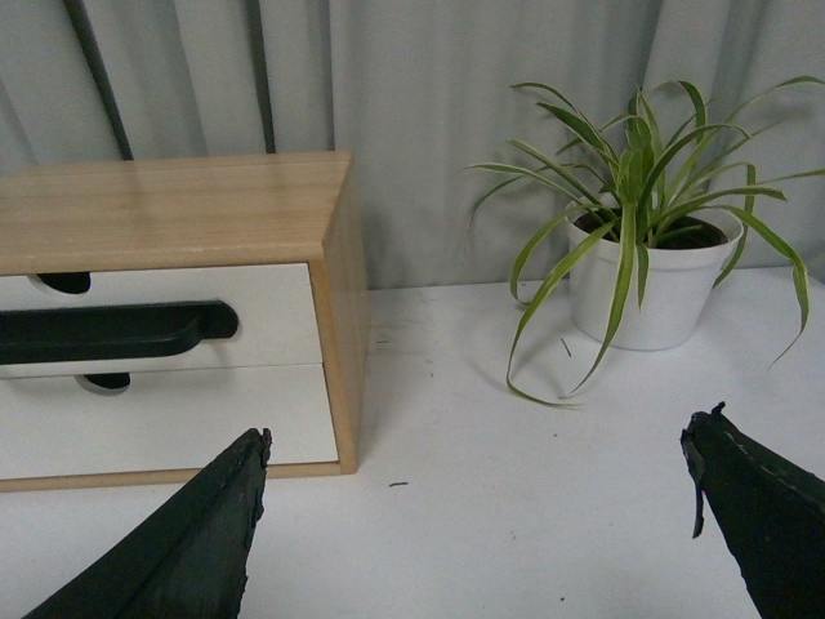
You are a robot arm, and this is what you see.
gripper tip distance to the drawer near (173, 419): 14 inches
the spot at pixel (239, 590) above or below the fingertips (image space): below
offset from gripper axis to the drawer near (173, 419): left 8 inches / down 8 inches
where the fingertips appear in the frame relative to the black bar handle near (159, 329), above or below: below
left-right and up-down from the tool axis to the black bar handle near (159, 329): left 7 inches / down 4 inches
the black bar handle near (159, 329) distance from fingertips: 11 inches
